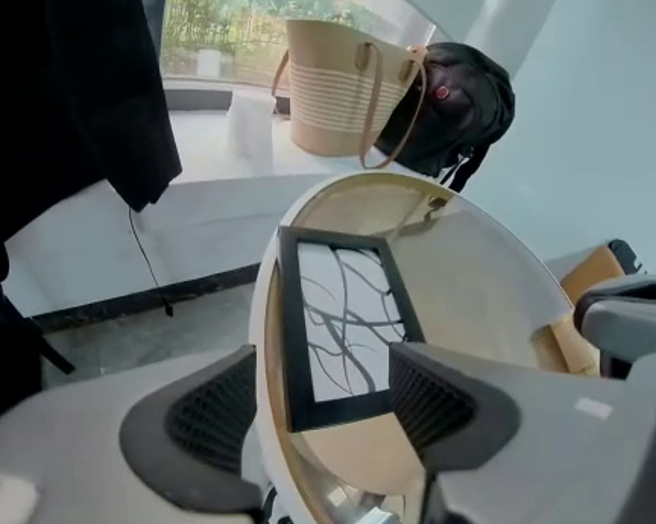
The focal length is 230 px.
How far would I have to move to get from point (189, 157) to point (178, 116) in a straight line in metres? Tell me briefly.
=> Just about 0.148 m.
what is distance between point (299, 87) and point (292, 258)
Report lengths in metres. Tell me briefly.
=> I'd say 0.354 m.
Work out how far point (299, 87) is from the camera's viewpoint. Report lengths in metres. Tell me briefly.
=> Approximately 0.345 m.
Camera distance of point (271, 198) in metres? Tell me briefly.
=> I'd estimate 0.413 m.
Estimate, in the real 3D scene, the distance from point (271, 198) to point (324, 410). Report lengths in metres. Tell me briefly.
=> The distance is about 0.368 m.
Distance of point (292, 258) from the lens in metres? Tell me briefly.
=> Depth: 0.181 m.
